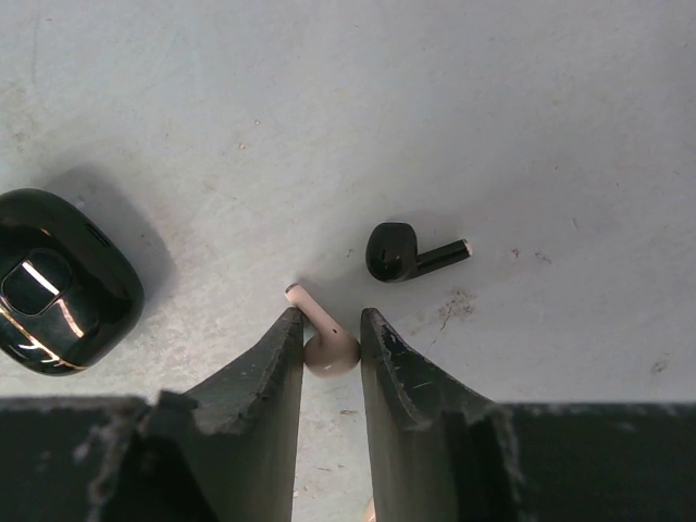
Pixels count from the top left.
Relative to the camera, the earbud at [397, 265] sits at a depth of 135 mm.
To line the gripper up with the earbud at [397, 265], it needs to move 19 mm right.
